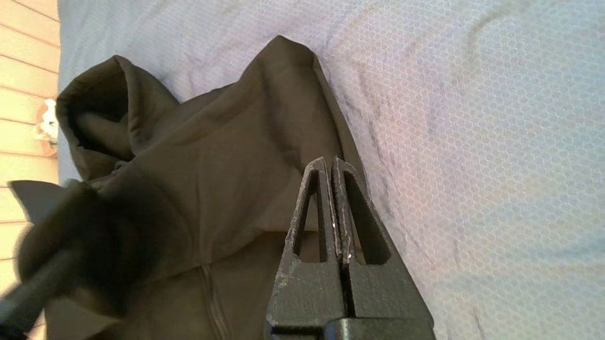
(1) What's the distance to pixel (92,94) from the camera position?
Solution: 47.9 cm or so.
(2) For pixel (197,259) and pixel (287,88), whose distance to the camera is larger?
Solution: That's pixel (197,259).
(3) Is pixel (51,86) located more distant from the camera compared to pixel (342,33)? Return a boolean.
Solution: True
(4) Pixel (24,33) or pixel (245,14): which one is farther away from the camera?
Solution: Farther: pixel (24,33)
(5) Tell me the distance between pixel (197,259) and pixel (92,94).
Solution: Somewhere around 31.9 cm.
